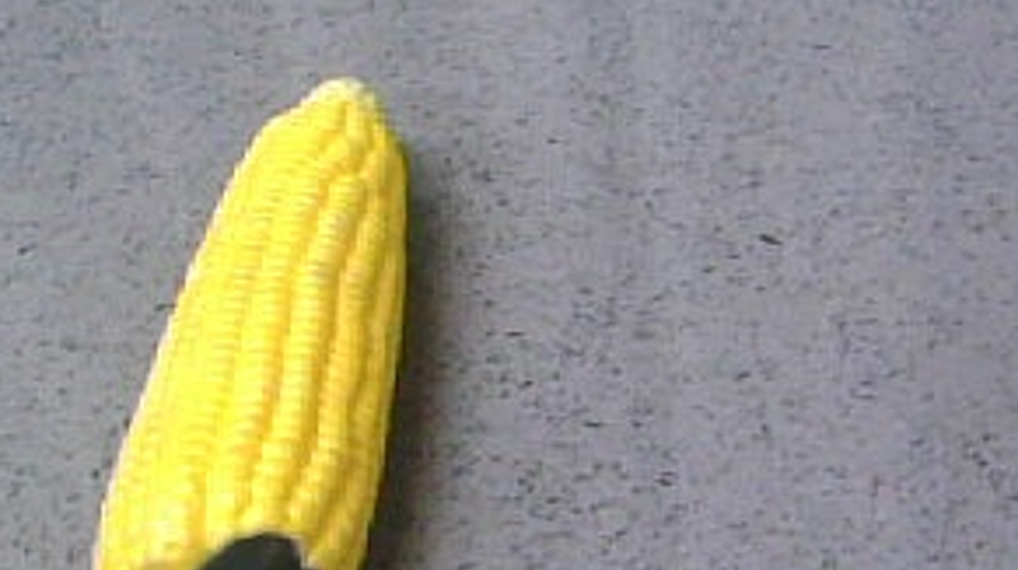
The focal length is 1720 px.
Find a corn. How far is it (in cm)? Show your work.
Location: (271, 358)
Opposite edges: (161, 332), (396, 387)
Span in the image = √((396 − 161)² + (387 − 332)²) = 241 px
Actual span ≈ 5.1 cm
Depth = focal length × actual span ÷ span in the image = 1720 × 5.1 ÷ 241 = 36.4 cm
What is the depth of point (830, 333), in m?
0.418
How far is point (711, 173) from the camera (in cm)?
47.4
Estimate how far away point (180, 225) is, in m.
0.464
